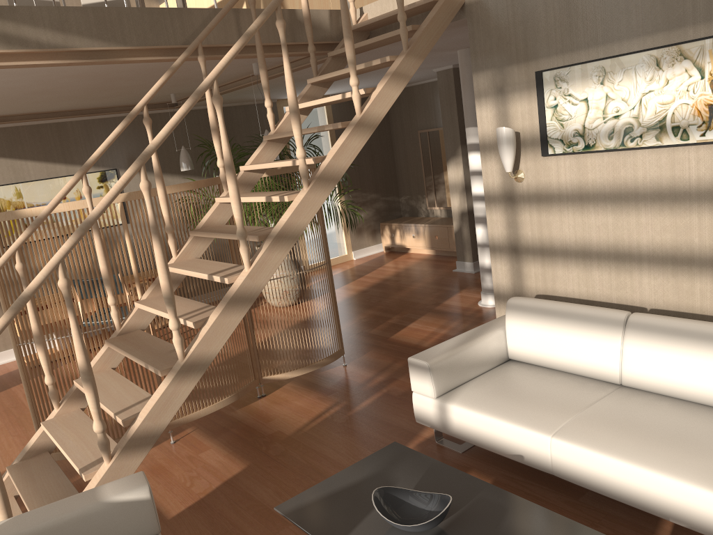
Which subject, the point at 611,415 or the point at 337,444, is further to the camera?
the point at 337,444

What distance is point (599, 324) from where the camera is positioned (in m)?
3.14

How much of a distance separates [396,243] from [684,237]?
6.12 meters

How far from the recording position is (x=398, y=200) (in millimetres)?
9717

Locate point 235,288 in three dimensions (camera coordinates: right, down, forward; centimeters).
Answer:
(-59, 10, 303)

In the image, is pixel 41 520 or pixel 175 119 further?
pixel 175 119

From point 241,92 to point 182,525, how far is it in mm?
4679

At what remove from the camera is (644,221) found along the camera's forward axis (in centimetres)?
329

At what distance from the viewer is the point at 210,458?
3769 millimetres

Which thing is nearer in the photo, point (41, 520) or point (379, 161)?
point (41, 520)

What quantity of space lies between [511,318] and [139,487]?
7.11 ft

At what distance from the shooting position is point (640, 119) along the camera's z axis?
10.4 ft

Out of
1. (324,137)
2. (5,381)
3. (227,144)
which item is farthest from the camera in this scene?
(324,137)

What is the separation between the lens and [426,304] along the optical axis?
20.9ft

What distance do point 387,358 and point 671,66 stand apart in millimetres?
2931

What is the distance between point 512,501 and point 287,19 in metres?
3.42

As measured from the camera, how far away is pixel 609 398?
294 centimetres

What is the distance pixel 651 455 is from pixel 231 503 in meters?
2.05

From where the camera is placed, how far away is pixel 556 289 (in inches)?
151

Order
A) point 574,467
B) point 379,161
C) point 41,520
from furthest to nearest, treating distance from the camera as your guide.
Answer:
point 379,161 > point 574,467 > point 41,520

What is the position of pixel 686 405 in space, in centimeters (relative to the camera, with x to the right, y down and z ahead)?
(148, 62, 278)

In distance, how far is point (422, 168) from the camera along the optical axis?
9.14 m

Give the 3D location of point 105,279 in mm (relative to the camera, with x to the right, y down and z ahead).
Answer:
(-1440, 70, 3542)
